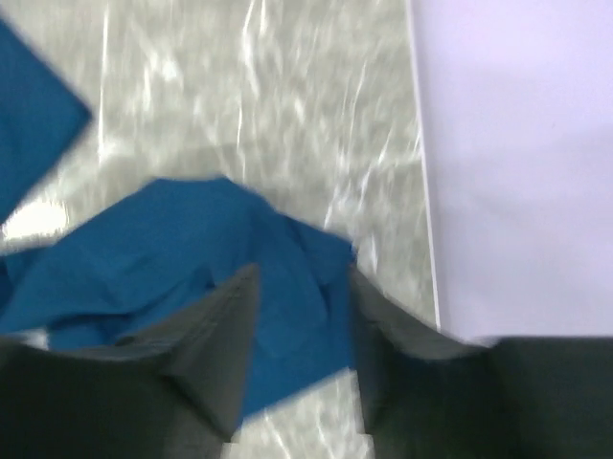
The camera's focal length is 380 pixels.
> Checking: how far is the surface at (391, 426) from the surface at (538, 191)?
It's about 0.258 m.
> The surface at (391, 426) vs the surface at (398, 197): is the first one nearer the camera? (yes/no)
Yes.
> Out of the surface at (479, 93) and the surface at (528, 47), which one is the farther away?
The surface at (479, 93) is farther.
> Let me know the depth of the surface at (39, 139).
Depth: 0.240 m.
> How far is it from the surface at (398, 197) over to the surface at (479, 93)?
That's roughly 0.107 m.
> If I'm looking through this camera, how far away is the surface at (14, 229)?
Looks like 0.240 m.
> please estimate depth for the surface at (538, 191)
Around 0.270 m.
> In the actual world, the surface at (39, 139) is how far from the surface at (528, 47)?
Approximately 0.335 m.
